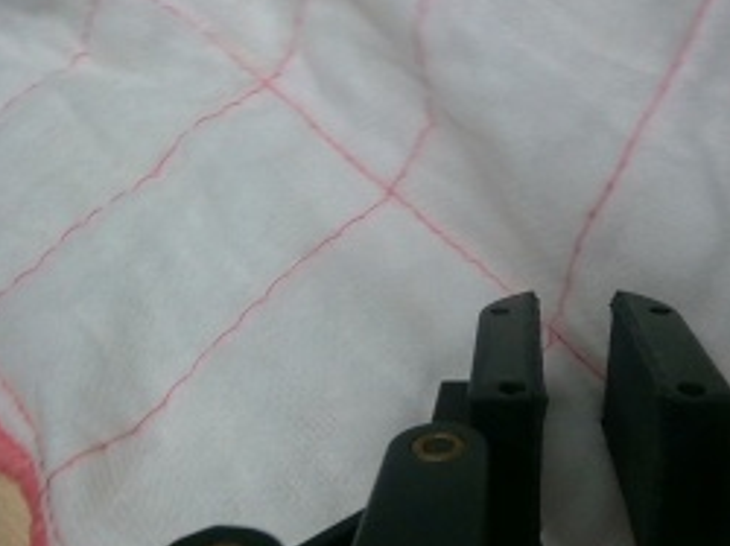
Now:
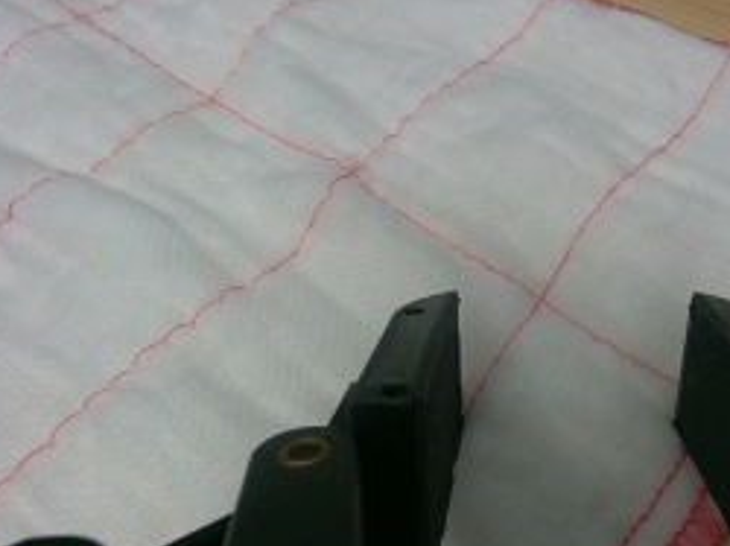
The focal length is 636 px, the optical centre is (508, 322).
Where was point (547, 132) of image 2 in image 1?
out of view
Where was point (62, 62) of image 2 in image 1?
out of view
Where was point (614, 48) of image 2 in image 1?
out of view
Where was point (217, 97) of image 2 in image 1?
out of view
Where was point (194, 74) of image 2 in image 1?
out of view
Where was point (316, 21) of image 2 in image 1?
out of view
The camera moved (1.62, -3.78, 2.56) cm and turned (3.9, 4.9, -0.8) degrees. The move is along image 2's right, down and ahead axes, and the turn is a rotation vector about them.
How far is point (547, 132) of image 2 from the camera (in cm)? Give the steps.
In image 1: out of view, so can't triangulate
Depth ≈ 14.3 cm
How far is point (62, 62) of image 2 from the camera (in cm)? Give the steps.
In image 1: out of view, so can't triangulate
Depth ≈ 15.4 cm
